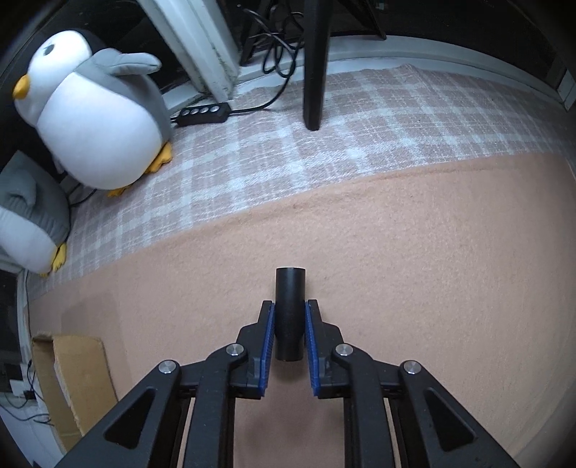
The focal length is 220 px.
> Guess how far the spot at pixel (326,253) is from the lens.
139 mm
> In terms of depth, which comes first from the camera: the spot at pixel (281,319) or the spot at pixel (424,166)?
The spot at pixel (281,319)
> How far is the spot at pixel (211,203) from me, looking through this camera?
168 mm
> The spot at pixel (160,229) is how far from the camera?
173 mm
